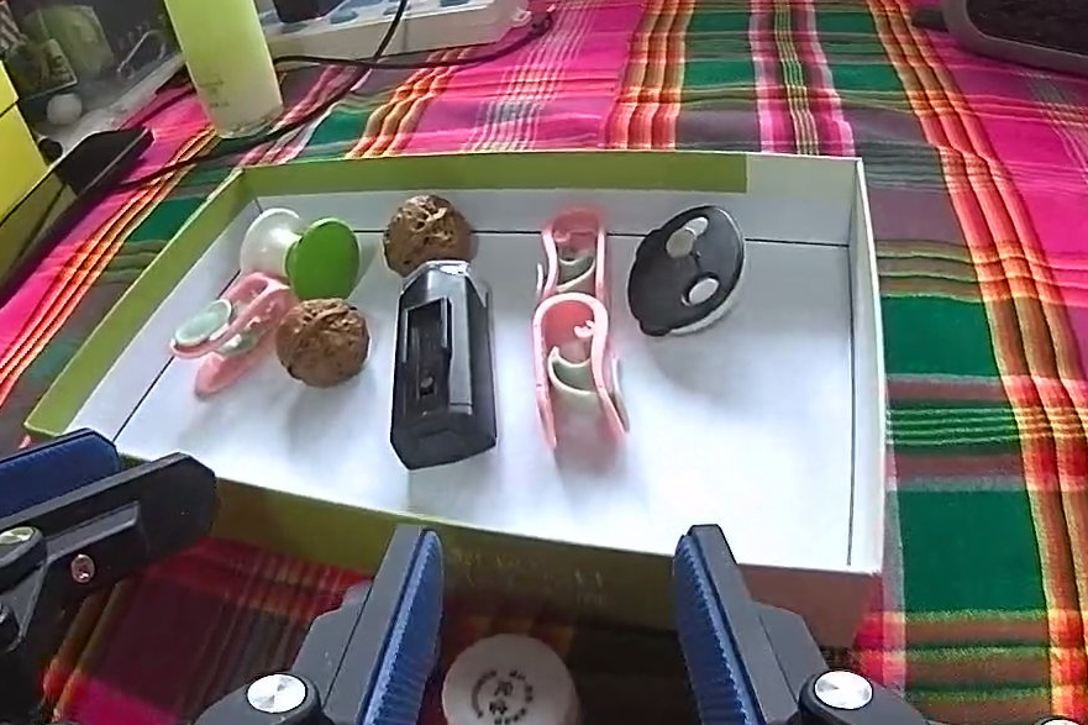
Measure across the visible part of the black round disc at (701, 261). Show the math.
Actual size ≈ 4.1 cm
Edge pixels: (633, 313), (740, 232)
Size in pixels = √((740 − 633)² + (313 − 232)²) = 134 px
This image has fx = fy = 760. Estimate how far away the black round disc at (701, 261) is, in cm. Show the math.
Depth = focal length × actual size ÷ size in pixels = 760 × 4.1 ÷ 134 = 23.3 cm
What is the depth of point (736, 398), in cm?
20.9
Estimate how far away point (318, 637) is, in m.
0.09
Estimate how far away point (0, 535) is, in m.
0.10
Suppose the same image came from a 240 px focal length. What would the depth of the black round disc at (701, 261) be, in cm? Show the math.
Depth = focal length × actual size ÷ size in pixels = 240 × 4.1 ÷ 134 = 7.3 cm
